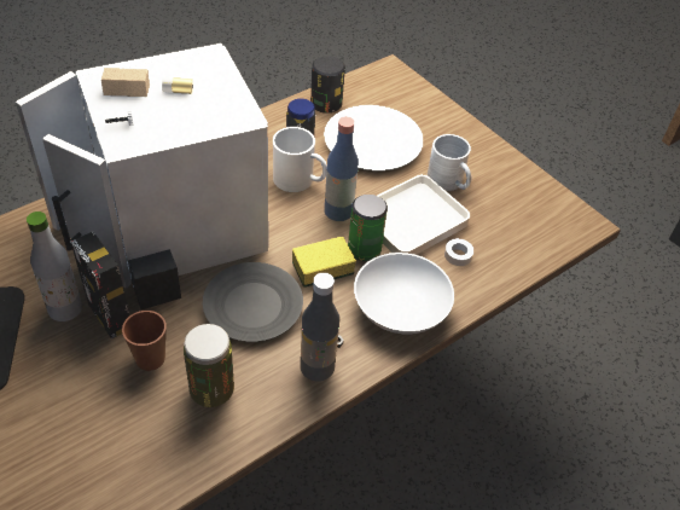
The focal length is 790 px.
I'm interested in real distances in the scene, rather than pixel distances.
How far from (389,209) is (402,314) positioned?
26.8 centimetres

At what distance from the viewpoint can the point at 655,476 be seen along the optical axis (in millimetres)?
1985

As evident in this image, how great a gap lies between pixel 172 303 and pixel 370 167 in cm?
52.0

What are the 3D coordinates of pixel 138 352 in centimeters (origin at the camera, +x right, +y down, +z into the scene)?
(-32.7, 15.8, 127.6)

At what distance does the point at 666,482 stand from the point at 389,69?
1227 millimetres

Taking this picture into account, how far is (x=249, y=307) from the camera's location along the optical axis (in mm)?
1425

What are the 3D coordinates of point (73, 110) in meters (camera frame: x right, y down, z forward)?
(-0.474, -0.256, 1.392)

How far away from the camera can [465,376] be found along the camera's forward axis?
7.036 ft

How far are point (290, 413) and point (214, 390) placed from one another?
0.133 metres

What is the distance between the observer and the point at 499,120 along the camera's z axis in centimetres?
288.5

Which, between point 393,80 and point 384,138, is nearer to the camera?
point 384,138

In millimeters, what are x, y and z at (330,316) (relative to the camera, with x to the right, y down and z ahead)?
(-15, 94, 1224)

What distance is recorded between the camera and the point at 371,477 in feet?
6.341

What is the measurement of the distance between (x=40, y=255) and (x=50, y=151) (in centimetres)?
16.8

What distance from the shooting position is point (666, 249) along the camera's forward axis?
2505 millimetres

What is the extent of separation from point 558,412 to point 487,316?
757mm

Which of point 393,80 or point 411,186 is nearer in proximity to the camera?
point 411,186

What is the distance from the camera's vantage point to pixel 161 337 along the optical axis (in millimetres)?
1269

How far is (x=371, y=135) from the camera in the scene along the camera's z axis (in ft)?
5.781

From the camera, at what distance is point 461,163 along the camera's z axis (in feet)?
5.278
